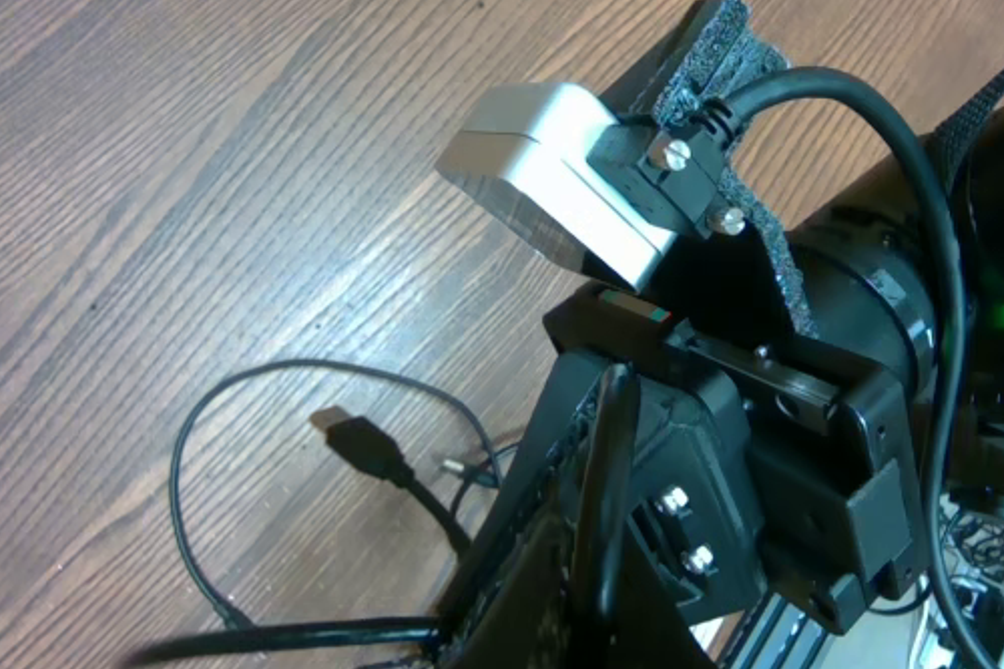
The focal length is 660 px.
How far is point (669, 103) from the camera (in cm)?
11.3
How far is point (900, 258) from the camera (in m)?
0.167
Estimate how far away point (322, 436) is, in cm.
40.1
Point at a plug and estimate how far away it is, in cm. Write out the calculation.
Position in the image: (366, 447)
Edges: (318, 411), (412, 481)
Span in pixels = √((412 − 318)² + (481 − 411)²) = 117 px
True span ≈ 7.2 cm
Depth = focal length × true span ÷ span in pixels = 660 × 7.2 ÷ 117 = 40.6 cm
